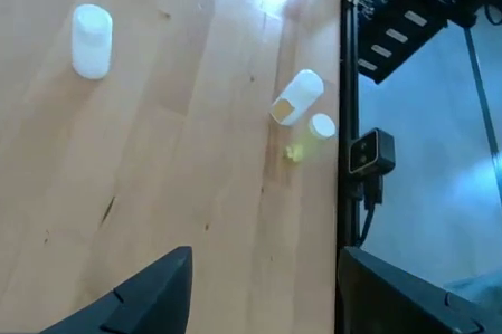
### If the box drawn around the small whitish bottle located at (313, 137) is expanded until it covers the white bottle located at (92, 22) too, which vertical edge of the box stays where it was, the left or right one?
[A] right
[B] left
A

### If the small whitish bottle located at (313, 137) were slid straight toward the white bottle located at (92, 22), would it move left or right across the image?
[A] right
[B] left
B

